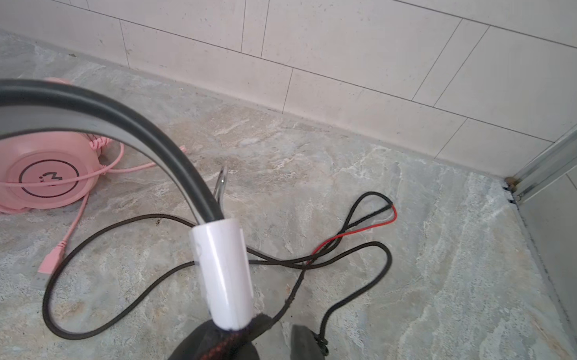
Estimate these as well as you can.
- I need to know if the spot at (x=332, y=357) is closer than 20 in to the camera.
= Yes.
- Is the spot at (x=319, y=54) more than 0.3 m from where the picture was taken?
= Yes.
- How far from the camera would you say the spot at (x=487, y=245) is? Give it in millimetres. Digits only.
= 420
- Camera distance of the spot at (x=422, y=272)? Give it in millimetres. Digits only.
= 362
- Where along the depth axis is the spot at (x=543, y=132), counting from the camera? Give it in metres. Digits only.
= 0.496
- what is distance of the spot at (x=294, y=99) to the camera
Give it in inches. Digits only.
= 20.7
